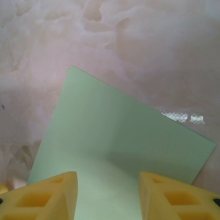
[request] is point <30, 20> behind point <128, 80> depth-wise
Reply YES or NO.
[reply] YES
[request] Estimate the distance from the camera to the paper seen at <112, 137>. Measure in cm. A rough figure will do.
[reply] 11 centimetres
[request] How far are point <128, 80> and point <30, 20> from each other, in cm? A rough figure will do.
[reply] 10 centimetres
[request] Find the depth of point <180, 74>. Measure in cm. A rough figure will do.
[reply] 9 centimetres
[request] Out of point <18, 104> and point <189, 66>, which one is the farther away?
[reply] point <18, 104>
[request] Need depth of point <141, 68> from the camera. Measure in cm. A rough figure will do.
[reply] 10 centimetres
